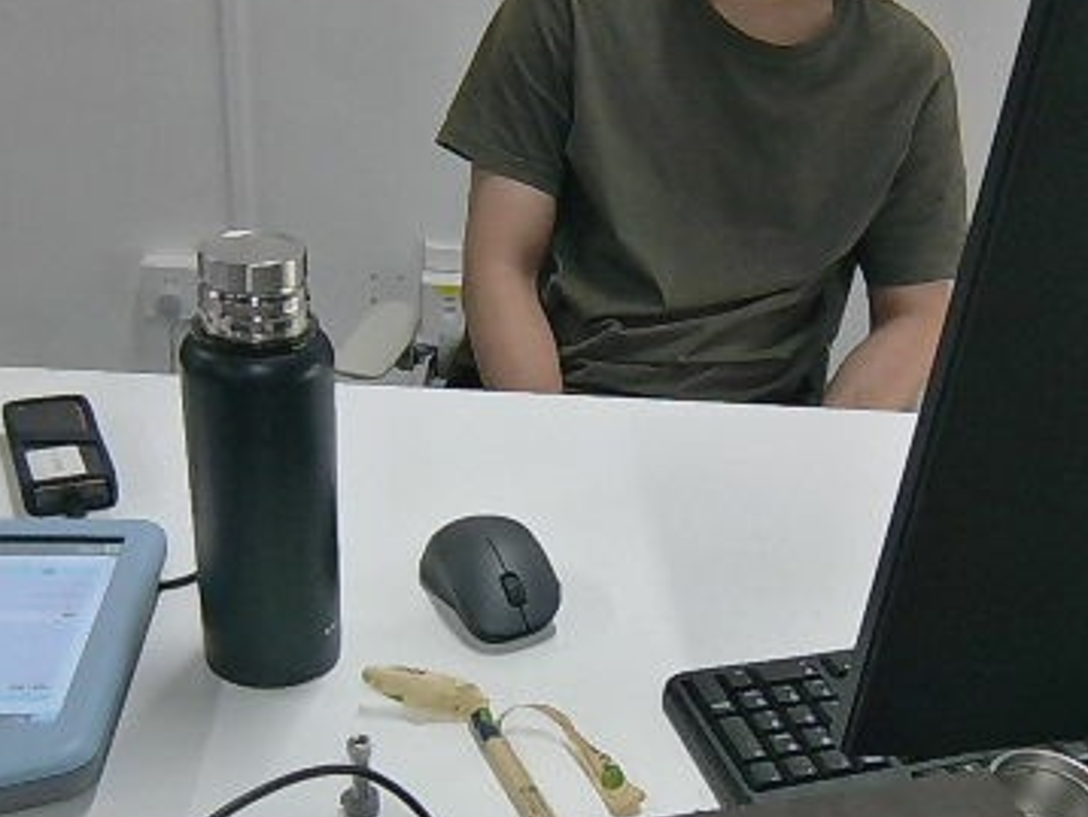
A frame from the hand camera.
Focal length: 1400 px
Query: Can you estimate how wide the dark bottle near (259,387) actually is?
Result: 2.6 in.
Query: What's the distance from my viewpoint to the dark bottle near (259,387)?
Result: 25.3 in.
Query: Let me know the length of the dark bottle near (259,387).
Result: 9.0 in.
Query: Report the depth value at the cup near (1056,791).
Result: 25.7 in.
